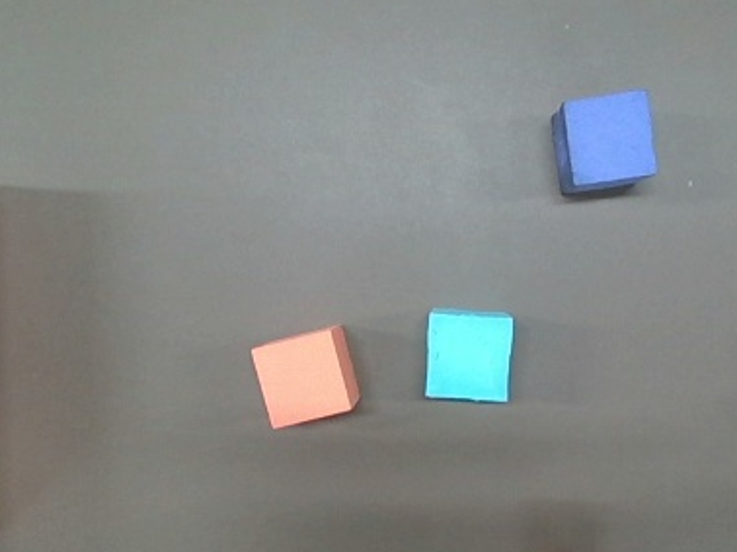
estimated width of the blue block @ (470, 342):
5.8 centimetres.
